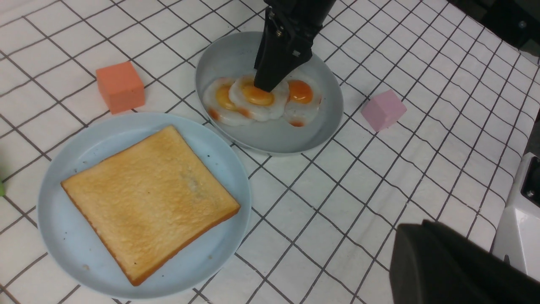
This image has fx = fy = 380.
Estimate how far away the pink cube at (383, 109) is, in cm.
48.0
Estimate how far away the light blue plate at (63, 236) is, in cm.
33.9
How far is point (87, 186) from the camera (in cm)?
35.0
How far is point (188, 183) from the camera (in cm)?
37.8
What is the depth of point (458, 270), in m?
0.092
